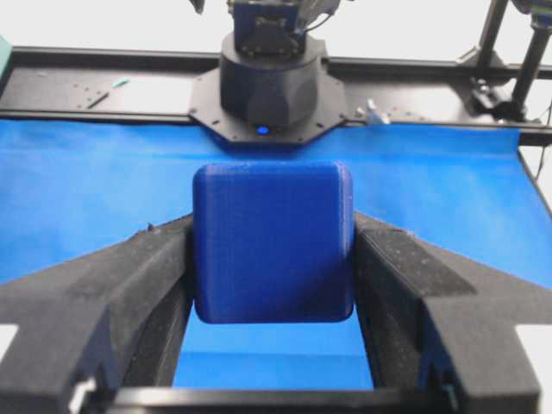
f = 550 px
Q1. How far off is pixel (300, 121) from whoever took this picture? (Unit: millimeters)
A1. ~686 mm

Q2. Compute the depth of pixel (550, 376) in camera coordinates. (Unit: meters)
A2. ~0.086 m

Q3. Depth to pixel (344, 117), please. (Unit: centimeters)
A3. ~69.9 cm

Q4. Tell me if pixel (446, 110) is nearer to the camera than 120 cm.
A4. yes

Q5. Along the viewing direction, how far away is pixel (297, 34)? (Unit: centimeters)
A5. ~61.8 cm

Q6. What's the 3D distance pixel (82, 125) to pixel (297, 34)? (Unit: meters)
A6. ~0.292 m

